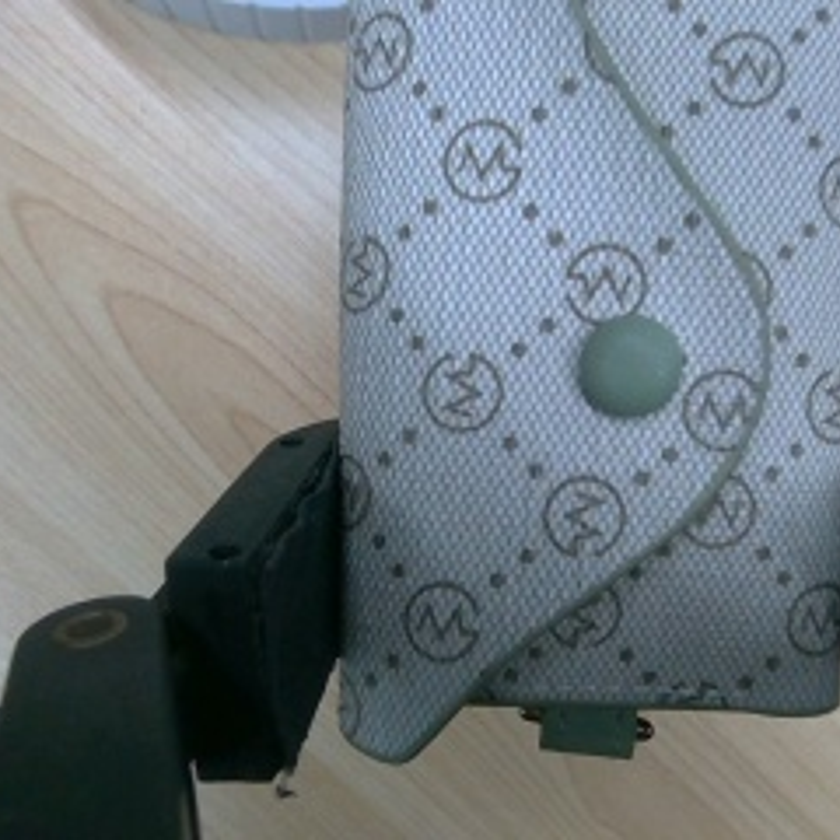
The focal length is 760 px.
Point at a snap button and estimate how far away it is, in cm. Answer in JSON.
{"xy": [603, 348], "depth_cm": 7.8}
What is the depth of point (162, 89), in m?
0.176
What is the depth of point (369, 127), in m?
0.079
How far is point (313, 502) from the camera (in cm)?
7.8
